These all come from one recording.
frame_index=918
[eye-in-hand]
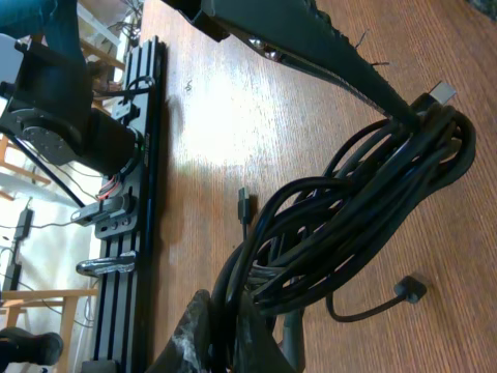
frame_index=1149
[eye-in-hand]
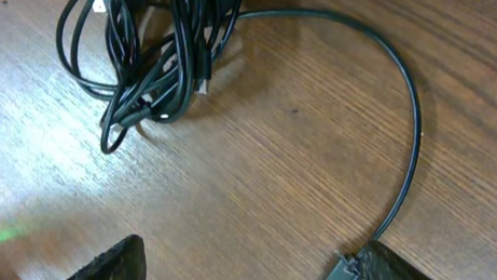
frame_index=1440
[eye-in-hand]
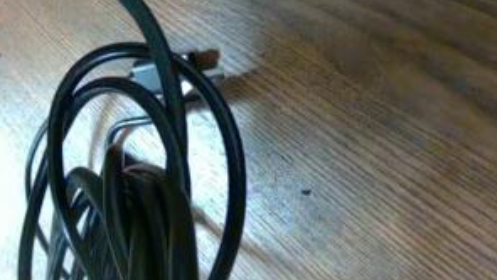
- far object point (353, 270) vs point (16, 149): Point (16, 149)
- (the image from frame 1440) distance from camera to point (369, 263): 160mm
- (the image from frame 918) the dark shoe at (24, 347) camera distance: 1122mm
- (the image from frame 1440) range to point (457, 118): 140mm
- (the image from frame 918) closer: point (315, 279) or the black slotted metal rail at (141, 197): Point (315, 279)
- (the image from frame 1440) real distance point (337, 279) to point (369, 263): 12mm
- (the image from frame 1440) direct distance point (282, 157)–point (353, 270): 39mm
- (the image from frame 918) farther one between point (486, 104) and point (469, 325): Point (486, 104)
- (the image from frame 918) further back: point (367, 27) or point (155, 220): Point (155, 220)
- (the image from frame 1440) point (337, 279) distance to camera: 167mm
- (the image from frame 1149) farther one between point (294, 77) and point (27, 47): Point (27, 47)
